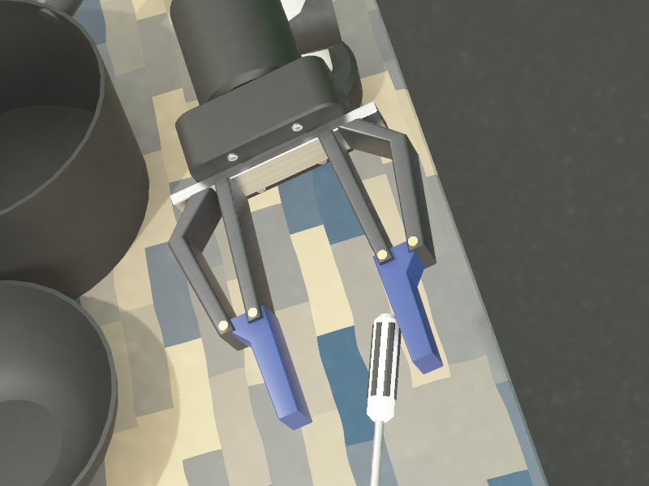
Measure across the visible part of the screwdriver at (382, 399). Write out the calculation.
True size ≈ 1.2 cm
Endpoints: (367, 398), (394, 400)
Size in pixels = √((394 − 367)² + (400 − 398)²) = 27 px
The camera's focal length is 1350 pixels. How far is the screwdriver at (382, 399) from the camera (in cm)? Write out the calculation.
Depth = focal length × true size / size in pixels = 1350 × 1.2 / 27 = 60.0 cm
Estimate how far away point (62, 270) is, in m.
0.901
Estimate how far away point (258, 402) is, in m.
0.860
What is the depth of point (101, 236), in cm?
91.0
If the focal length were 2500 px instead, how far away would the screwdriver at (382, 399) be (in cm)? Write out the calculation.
Depth = focal length × true size / size in pixels = 2500 × 1.2 / 27 = 111.1 cm
